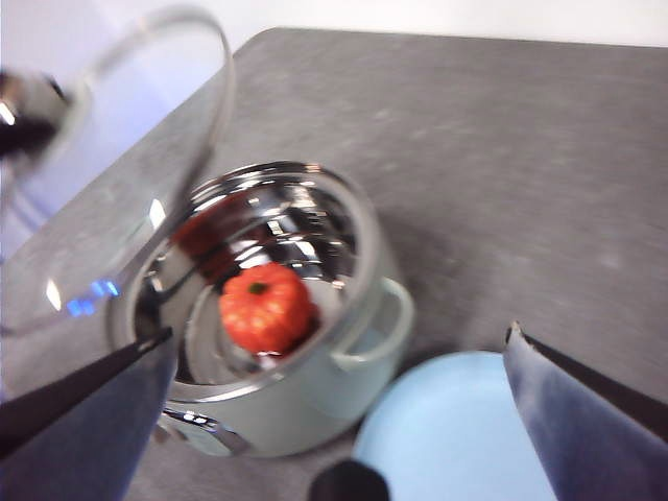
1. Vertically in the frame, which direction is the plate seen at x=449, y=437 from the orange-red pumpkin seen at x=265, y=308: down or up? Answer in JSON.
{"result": "down"}
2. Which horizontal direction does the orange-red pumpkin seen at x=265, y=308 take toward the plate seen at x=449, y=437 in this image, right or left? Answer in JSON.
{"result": "right"}
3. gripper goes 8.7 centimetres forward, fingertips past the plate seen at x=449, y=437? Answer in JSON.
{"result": false}
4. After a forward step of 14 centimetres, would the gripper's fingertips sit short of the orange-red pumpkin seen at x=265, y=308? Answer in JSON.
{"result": true}
